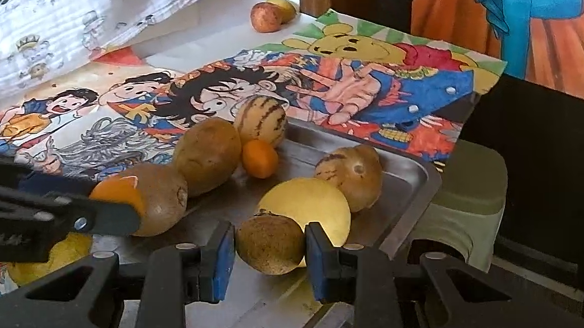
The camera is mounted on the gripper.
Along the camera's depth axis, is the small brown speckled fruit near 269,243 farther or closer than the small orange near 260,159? closer
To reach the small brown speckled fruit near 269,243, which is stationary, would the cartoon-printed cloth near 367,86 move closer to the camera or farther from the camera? closer
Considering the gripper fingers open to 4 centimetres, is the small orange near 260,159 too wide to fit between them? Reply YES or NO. NO.
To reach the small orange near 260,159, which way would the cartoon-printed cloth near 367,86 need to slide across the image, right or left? left
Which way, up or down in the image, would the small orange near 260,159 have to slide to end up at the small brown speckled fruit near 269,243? down
